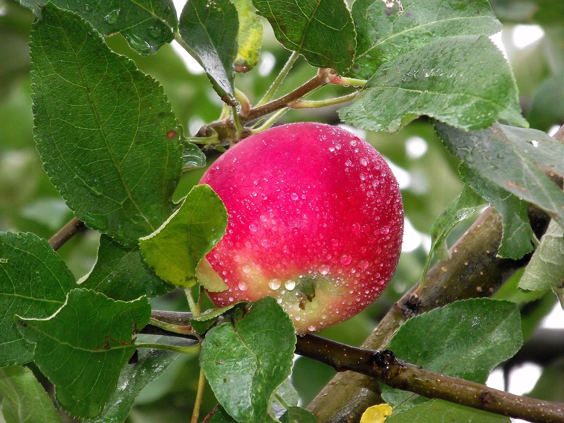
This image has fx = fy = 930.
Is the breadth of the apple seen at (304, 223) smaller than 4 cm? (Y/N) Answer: N
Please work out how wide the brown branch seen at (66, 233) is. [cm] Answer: 0.6 cm
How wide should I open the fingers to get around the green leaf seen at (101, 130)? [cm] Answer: 4.5 cm wide.
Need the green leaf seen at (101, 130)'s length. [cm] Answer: around 8.2 cm
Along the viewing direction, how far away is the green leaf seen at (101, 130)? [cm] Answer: 30.1 cm or so.
